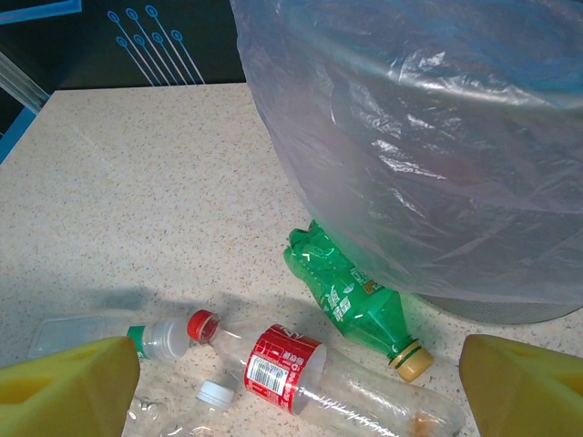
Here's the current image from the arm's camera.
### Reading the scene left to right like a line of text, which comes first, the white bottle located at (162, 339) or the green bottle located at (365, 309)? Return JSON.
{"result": "the white bottle"}

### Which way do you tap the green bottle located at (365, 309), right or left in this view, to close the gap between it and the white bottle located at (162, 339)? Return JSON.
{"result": "left"}

